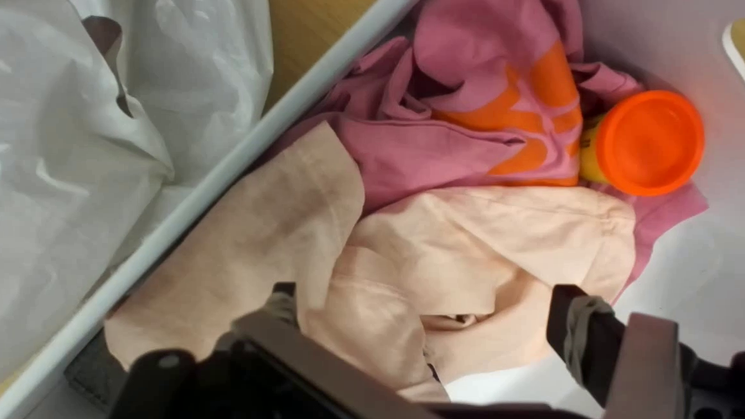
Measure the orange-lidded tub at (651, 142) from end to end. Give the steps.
Real span ≈ 5.0 cm
Endpoints: (640, 195), (644, 91)
Span in the image = √((644 - 640)² + (195 - 91)²) = 104 px
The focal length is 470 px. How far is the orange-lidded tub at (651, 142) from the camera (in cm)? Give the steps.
Depth = focal length × real span / span in the image = 470 × 5.0 / 104 = 22.6 cm
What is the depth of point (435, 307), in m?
0.253
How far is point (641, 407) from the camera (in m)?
0.087
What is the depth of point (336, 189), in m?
0.219
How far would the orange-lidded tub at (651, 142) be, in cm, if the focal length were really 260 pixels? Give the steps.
Depth = focal length × real span / span in the image = 260 × 5.0 / 104 = 12.5 cm
